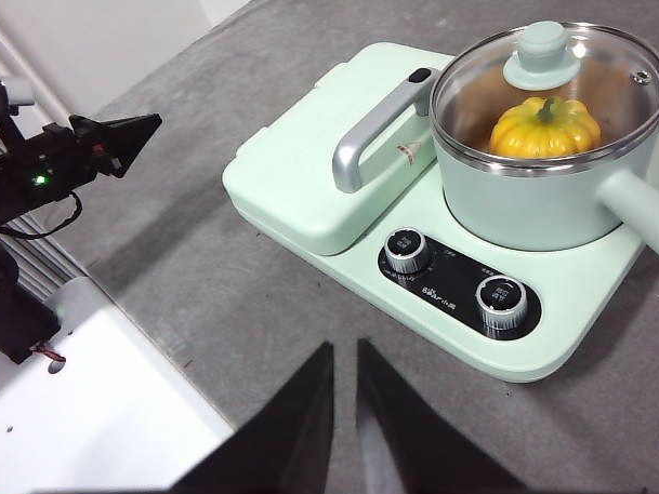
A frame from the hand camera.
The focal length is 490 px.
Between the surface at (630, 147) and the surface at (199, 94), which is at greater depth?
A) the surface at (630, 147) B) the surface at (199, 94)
B)
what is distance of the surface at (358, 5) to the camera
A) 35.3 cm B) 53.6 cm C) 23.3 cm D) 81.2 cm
D)
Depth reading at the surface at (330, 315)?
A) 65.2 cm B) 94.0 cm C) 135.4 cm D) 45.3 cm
D)
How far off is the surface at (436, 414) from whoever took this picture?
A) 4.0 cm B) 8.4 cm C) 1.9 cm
B)
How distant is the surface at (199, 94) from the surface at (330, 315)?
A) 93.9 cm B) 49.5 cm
B)
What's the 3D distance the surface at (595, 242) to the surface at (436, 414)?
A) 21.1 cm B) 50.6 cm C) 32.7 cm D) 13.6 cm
C)
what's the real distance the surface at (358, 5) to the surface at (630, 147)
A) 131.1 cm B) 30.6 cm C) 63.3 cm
C)
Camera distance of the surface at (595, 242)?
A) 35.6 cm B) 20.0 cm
A)
